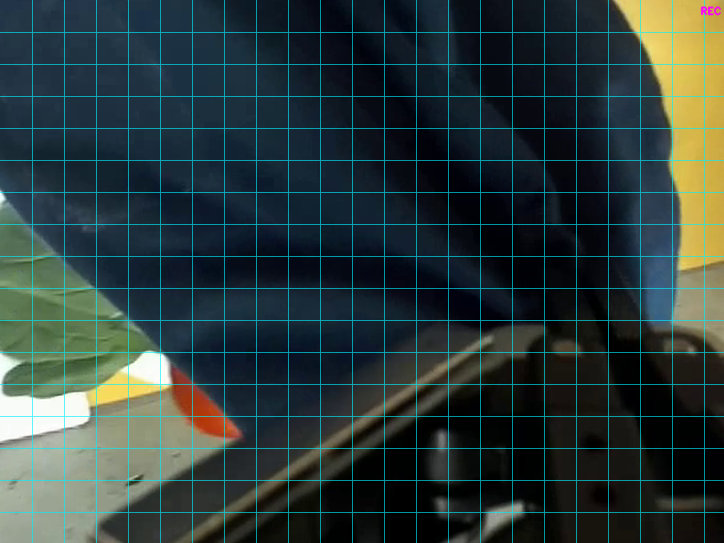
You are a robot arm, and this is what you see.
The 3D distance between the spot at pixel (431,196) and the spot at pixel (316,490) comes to 2.9 in.
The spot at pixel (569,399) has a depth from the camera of 4.2 in.
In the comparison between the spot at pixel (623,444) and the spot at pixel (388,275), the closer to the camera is the spot at pixel (623,444).
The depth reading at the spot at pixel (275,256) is 6.4 in.
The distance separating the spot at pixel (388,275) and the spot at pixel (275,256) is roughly 0.9 in.
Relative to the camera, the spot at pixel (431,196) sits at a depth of 6.3 in.
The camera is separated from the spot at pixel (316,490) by 3.9 in.
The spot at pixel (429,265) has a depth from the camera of 6.2 in.
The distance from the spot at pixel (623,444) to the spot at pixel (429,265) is 2.6 in.
